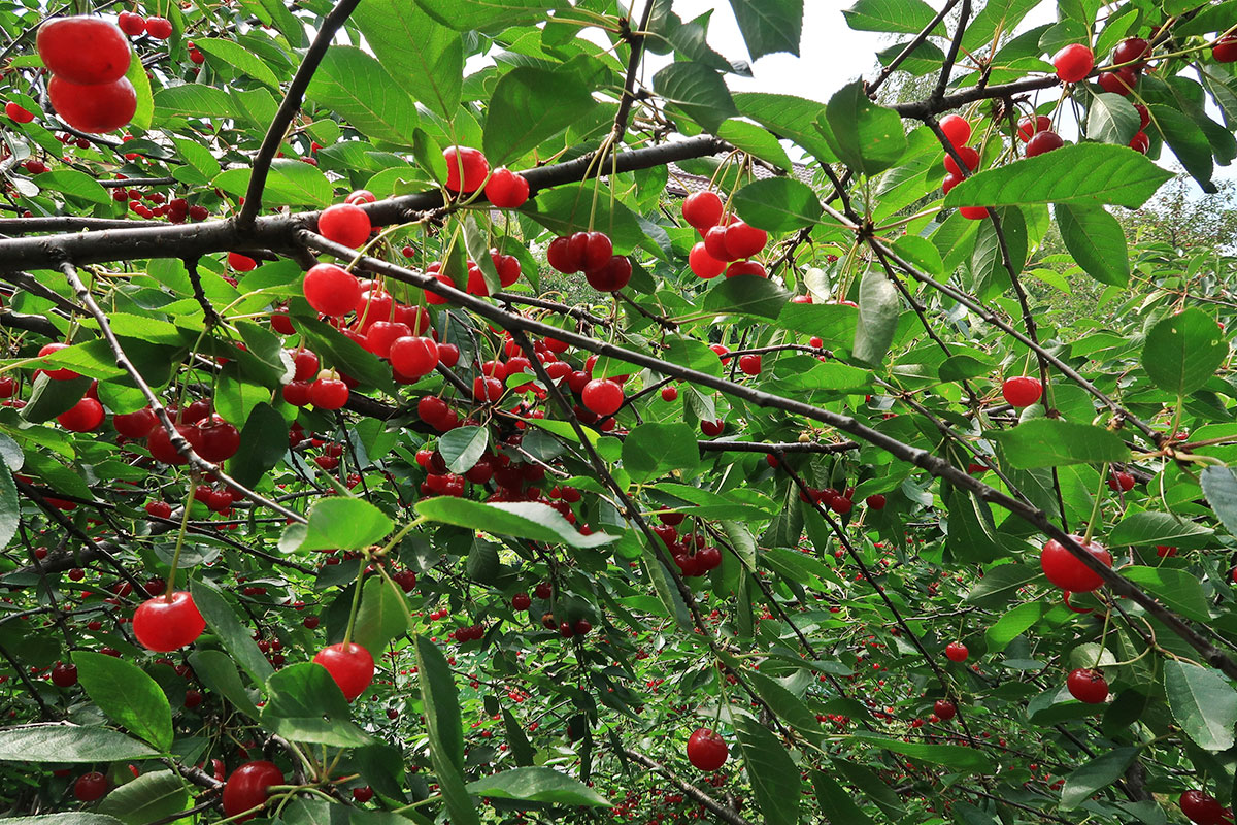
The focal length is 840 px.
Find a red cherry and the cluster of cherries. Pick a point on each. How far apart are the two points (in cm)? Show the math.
Red cherry: pixel (82, 50), depth ≈ 19.3 cm
Cluster of cherries: pixel (88, 72), depth ≈ 19.5 cm
Offset in the image plane ≈ 0.4 cm
Depth offset = 19.5 − 19.3 = 0.2 cm
Total distance = √(offset in the image plane² + depth offset²) = √(0.4² + 0.2²) = 0.4 cm
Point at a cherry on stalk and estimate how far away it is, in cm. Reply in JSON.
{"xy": [93, 104], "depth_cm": 20.5}
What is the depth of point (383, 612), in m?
0.219
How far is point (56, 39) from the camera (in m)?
0.191
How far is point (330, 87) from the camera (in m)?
0.273
